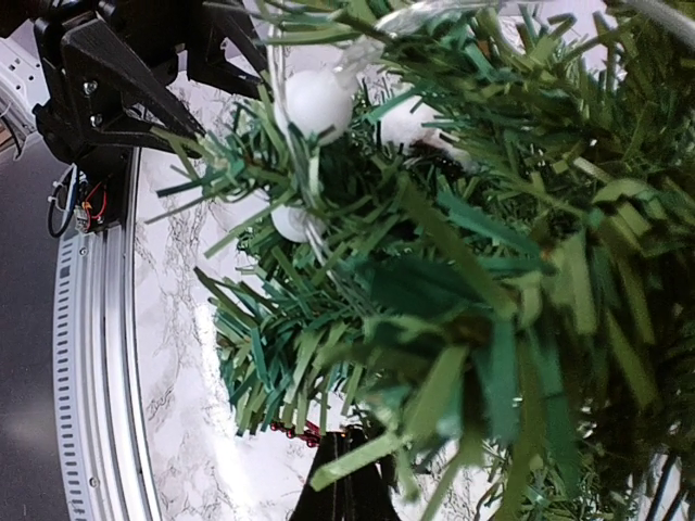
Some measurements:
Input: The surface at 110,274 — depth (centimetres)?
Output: It's roughly 38.2cm from the lens.
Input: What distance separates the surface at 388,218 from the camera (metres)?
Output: Roughly 0.078m.
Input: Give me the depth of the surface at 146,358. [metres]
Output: Close to 0.338m.
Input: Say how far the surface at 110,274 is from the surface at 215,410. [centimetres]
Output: I get 20.8cm.
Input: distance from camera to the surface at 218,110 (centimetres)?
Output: Close to 47.8cm.
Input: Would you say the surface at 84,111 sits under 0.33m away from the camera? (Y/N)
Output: Y
